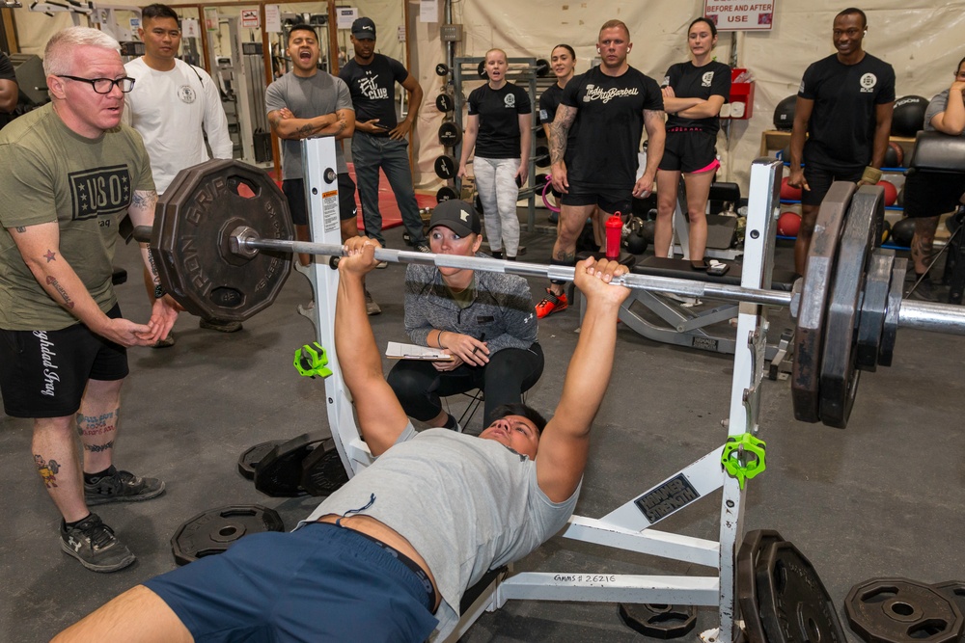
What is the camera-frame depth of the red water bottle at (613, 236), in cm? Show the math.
Edge pixels: (615, 211), (615, 261)
Physical size across the view ≈ 18.7 cm
Size in pixels = 261 - 211 = 50 px
Focal length ≈ 780 px
Depth = focal length * physical size / size in pixels = 780 * 18.7 / 50 = 291.7 cm
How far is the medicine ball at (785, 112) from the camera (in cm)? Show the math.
Edge pixels: (793, 94), (788, 131)
Physical size across the view ≈ 23.7 cm
Size in pixels = sqrt((793 - 788)^2 + (131 - 94)^2) = 37 px
Depth = focal length * physical size / size in pixels = 780 * 23.7 / 37 = 499.6 cm
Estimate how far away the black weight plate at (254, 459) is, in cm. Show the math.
Edge pixels: (284, 439), (248, 480)
Physical size across the view ≈ 17.7 cm
Size in pixels = sqrt((284 - 248)^2 + (480 - 439)^2) = 55 px
Depth = focal length * physical size / size in pixels = 780 * 17.7 / 55 = 251.0 cm
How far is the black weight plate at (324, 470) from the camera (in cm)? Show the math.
Edge pixels: (314, 448), (332, 493)
Physical size across the view ≈ 13.4 cm
Size in pixels = sqrt((332 - 314)^2 + (493 - 448)^2) = 48 px
Depth = focal length * physical size / size in pixels = 780 * 13.4 / 48 = 217.8 cm
